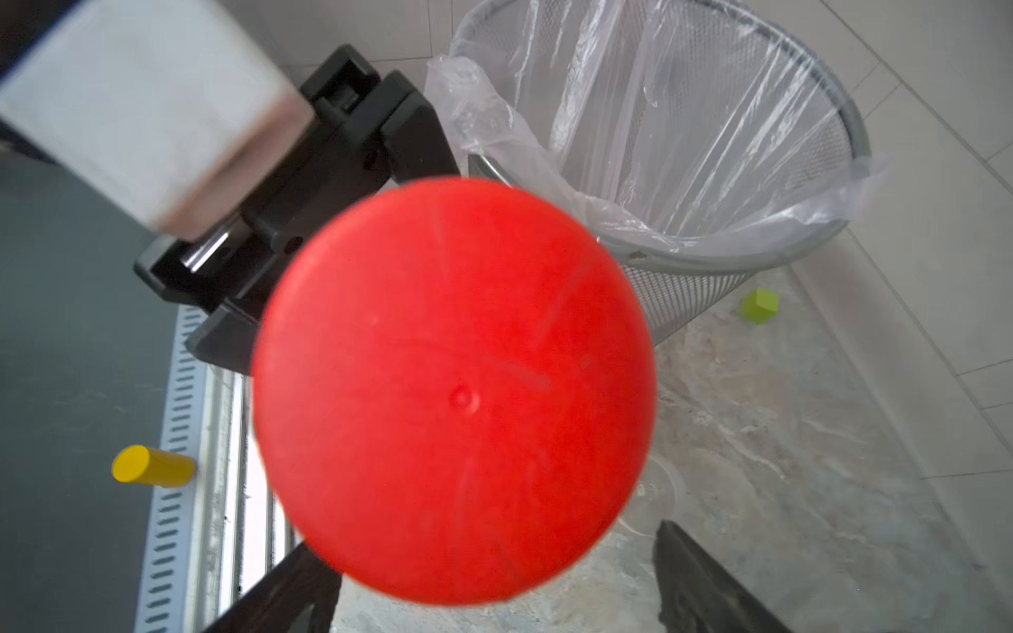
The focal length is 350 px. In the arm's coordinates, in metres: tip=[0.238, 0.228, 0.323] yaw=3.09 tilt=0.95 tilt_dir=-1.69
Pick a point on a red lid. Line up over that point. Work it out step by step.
Red lid: at (455, 359)
Where the gripper would land: (493, 538)
Gap right in the picture ≈ -0.012 m
Gap up in the picture ≈ 0.021 m
Picture right, in the arm's axes = (cos(yaw), sin(yaw)) = (cos(3.09), sin(3.09)) = (-0.999, 0.052)
Picture up, in the arm's axes = (-sin(yaw), cos(yaw)) = (-0.052, -0.999)
Move = gap right × picture right + gap up × picture up = -0.012 × (-0.999, 0.052) + 0.021 × (-0.052, -0.999) = (0.011, -0.022) m
New position = tip + move = (0.238, 0.228) + (0.011, -0.022) = (0.249, 0.206) m
Distance to move = √(0.011² + (-0.022)²) = 0.025 m
Already lined up (within 0.02 m)? 0.025 ≥ 0.02, so no
